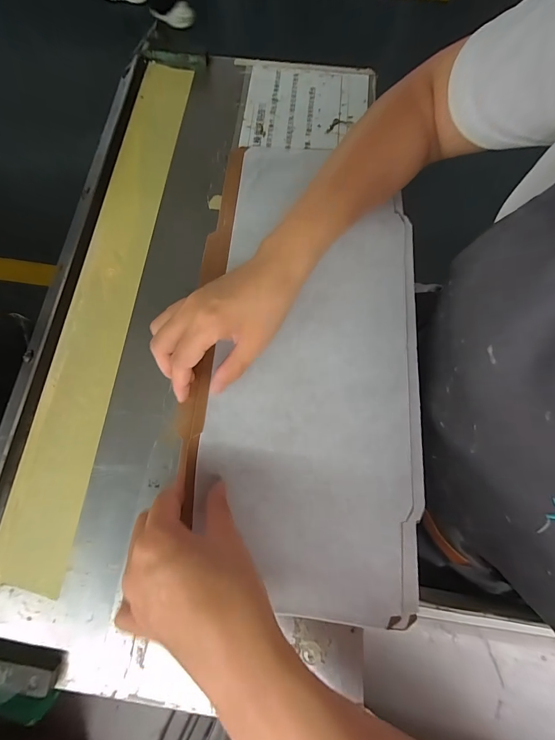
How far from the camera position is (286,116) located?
37.6 centimetres

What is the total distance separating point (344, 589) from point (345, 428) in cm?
11.8

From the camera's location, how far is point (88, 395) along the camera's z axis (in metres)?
0.295

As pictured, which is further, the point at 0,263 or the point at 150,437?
the point at 0,263

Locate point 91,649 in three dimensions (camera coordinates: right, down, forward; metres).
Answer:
(-0.136, 0.199, 0.260)

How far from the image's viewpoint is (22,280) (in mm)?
1123

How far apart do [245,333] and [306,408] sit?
0.290 ft

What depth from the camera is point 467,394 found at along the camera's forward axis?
0.905 feet

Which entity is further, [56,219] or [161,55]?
[56,219]

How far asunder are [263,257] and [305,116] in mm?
235

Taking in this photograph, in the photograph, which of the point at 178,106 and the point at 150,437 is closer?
the point at 150,437

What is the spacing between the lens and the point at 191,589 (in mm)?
185

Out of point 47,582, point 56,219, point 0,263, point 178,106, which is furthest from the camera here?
point 56,219

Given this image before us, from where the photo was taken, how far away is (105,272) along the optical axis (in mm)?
317

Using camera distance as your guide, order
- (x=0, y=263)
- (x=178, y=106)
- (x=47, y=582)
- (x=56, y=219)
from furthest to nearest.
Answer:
(x=56, y=219) → (x=0, y=263) → (x=178, y=106) → (x=47, y=582)

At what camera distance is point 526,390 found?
23.2 cm

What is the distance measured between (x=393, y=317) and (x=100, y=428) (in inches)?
11.19

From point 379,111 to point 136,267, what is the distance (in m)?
0.264

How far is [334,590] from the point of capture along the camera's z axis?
283 mm

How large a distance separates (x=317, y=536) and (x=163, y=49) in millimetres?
544

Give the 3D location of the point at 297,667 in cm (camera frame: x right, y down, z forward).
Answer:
(0.8, 13.8, 17.9)

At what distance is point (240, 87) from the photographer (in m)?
0.375

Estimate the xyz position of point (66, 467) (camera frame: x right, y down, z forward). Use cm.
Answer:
(-17.7, 7.9, 28.3)
